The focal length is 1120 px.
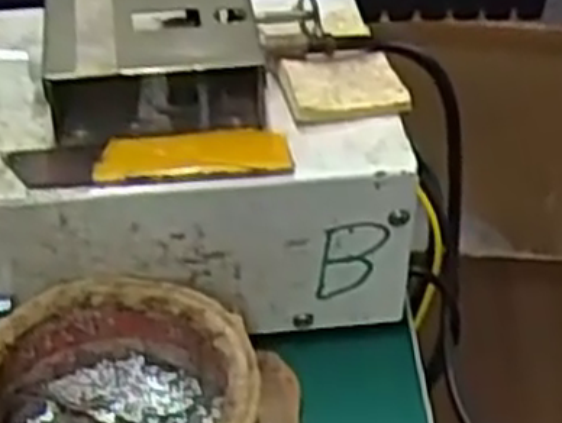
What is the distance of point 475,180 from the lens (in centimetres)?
137.6

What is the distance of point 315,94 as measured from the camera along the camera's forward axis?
350 mm

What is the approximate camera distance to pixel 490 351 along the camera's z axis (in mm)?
1005

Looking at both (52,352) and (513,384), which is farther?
(513,384)

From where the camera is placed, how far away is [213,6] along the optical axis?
0.356 meters

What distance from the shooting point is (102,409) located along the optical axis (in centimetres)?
34.2

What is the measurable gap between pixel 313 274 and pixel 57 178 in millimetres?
87

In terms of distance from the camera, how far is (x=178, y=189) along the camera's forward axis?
325mm

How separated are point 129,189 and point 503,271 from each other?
68.6 cm

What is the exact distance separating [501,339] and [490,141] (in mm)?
405

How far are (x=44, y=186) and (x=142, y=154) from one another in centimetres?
3.1

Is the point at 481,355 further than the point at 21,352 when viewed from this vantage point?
Yes

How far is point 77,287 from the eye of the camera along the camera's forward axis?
0.331 metres

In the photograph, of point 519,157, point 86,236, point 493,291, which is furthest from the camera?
point 519,157

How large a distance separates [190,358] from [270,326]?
0.032 m

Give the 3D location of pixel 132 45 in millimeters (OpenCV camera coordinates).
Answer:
(-44, -49, 333)

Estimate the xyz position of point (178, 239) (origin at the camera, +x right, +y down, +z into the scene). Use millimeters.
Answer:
(-31, 9, 337)

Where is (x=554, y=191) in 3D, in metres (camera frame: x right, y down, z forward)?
(0.349, -0.025, 1.444)

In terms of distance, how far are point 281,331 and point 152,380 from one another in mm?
48

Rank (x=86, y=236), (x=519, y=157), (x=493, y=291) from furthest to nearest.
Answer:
(x=519, y=157) → (x=493, y=291) → (x=86, y=236)

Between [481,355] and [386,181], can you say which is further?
[481,355]

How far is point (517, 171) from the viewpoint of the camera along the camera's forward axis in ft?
4.614

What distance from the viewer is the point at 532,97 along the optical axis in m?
1.313
